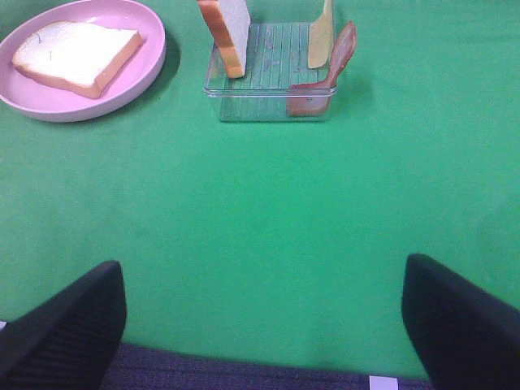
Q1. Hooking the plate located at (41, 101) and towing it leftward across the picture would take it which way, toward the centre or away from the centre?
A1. away from the centre

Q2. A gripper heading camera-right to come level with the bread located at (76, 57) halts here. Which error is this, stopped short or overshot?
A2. overshot

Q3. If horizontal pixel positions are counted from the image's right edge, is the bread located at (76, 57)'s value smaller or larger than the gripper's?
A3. larger

